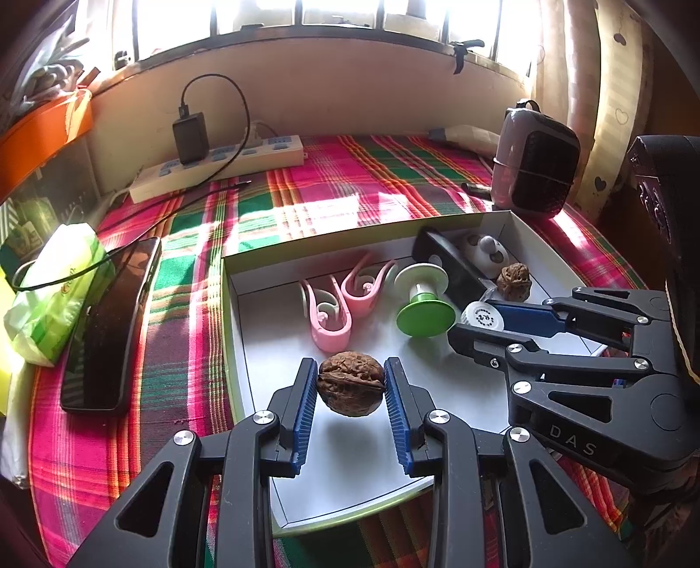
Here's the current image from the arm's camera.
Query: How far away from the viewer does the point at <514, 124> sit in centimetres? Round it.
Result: Around 20 cm.
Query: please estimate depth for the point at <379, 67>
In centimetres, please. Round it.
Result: Maybe 34 cm.
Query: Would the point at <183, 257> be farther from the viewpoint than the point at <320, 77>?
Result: No.
